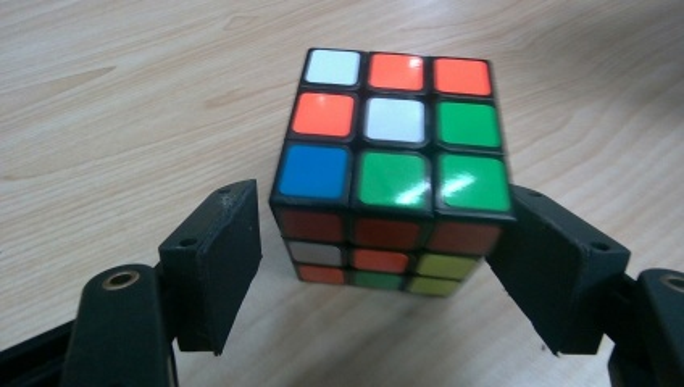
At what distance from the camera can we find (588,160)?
0.153 meters

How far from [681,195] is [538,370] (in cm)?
10.1

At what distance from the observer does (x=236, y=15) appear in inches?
8.33

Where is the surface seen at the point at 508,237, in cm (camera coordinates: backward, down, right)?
(-8.6, 1.1, 4.1)

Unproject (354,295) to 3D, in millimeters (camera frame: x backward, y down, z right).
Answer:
(-124, 36, 4)

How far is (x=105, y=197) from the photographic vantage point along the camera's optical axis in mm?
146

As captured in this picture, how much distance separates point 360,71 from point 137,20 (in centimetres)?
18.4

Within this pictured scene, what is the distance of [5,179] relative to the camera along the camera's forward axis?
0.151 meters

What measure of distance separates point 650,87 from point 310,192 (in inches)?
7.80

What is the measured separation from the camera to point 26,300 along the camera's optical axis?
12.4cm

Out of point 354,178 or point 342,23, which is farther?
point 342,23

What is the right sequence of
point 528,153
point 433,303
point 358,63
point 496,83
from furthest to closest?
point 496,83 > point 528,153 > point 433,303 > point 358,63

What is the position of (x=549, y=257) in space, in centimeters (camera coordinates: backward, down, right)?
(-7.3, 1.3, 4.4)

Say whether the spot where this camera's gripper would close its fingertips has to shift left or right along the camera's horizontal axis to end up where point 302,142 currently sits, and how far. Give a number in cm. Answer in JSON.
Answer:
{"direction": "left", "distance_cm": 1.9}

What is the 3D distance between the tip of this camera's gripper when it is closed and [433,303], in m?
0.039

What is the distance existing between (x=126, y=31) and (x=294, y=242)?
191mm

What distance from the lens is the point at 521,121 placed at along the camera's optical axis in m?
0.166

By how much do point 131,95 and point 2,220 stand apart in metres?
0.077

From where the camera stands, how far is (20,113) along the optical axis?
0.171 meters

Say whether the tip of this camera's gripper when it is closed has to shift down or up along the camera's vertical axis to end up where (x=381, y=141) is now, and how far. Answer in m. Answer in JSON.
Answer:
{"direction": "up", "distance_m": 0.021}

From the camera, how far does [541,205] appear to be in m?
0.080

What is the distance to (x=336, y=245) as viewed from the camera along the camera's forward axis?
0.310ft

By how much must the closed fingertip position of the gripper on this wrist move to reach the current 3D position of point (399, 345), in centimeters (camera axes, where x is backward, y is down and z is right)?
(-0.2, 4.3, 0.9)

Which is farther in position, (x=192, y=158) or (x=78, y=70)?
(x=78, y=70)

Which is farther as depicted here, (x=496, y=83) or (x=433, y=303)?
(x=496, y=83)

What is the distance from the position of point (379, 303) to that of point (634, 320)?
0.243 feet

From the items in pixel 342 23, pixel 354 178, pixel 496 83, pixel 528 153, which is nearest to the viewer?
pixel 354 178
